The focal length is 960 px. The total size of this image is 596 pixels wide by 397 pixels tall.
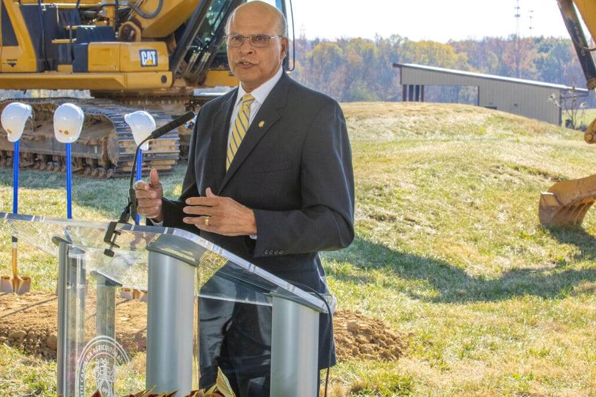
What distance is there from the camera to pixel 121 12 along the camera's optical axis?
15.6 m

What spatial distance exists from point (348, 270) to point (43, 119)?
8.10 m

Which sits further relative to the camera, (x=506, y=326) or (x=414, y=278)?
(x=414, y=278)

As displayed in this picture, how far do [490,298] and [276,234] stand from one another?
6.32 m

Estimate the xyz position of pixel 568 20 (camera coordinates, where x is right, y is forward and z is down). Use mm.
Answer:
(2967, 10637, -1963)

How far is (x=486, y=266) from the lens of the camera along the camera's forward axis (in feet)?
34.2

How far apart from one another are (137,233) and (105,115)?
477 inches

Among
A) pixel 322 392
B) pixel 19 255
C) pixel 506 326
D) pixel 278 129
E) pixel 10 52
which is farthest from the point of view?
pixel 10 52

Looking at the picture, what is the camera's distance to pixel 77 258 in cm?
263

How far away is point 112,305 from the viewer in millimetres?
2634

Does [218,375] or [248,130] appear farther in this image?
[248,130]

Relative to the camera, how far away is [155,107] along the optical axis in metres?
16.4

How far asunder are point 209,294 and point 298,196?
2.33ft

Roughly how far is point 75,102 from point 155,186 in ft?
42.9

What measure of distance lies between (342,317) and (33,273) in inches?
117

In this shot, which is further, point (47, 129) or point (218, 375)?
point (47, 129)

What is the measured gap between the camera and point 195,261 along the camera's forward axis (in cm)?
232

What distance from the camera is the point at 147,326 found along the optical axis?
7.71 ft

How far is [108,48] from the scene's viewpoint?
48.3 feet

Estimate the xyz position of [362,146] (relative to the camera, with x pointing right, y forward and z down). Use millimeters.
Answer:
(1275, 19045, -1034)

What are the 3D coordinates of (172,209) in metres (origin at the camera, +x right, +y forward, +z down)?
(-0.42, 3.22, 0.04)

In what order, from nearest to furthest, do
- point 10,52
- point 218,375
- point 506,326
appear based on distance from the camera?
point 218,375
point 506,326
point 10,52

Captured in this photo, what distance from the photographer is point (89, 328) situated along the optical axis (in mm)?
2589
